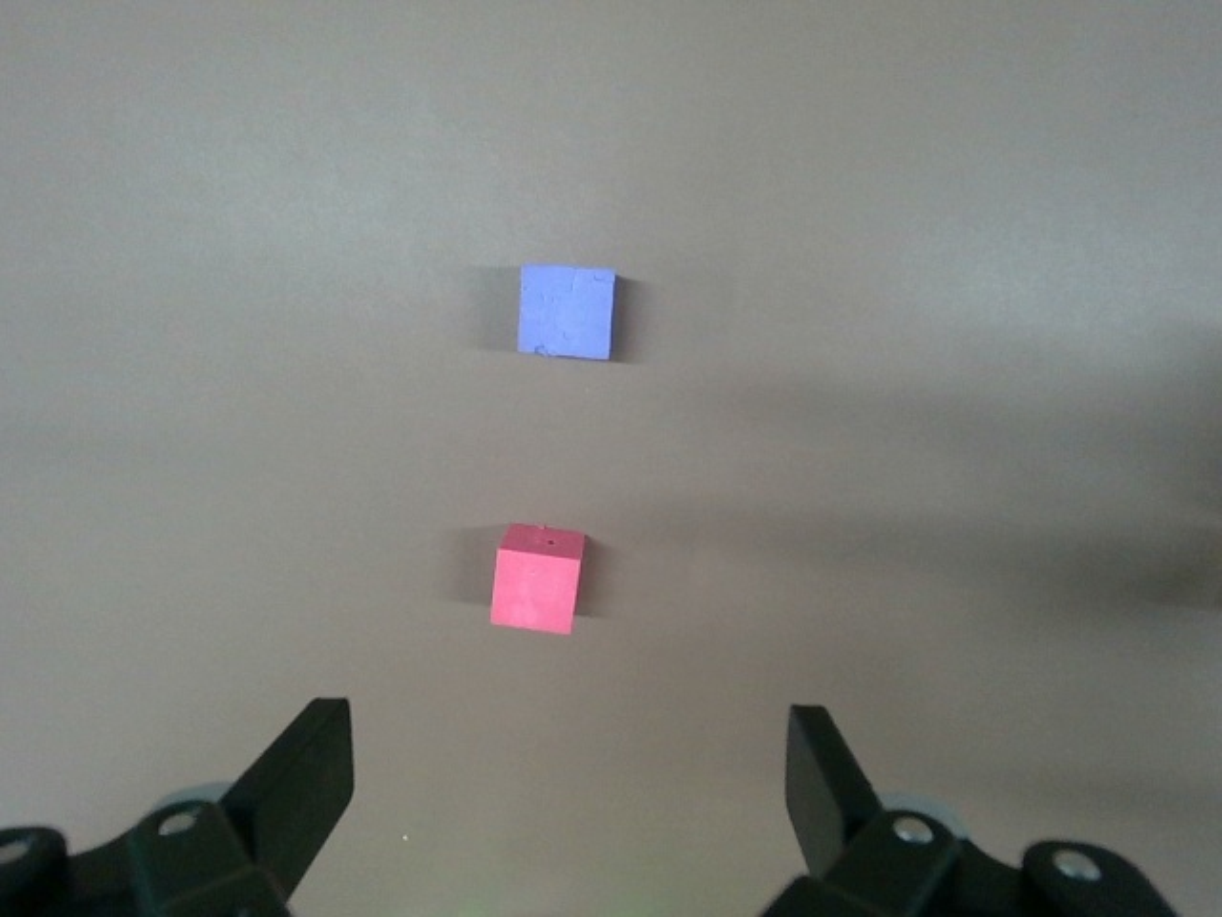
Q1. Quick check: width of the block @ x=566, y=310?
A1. 2.4 inches

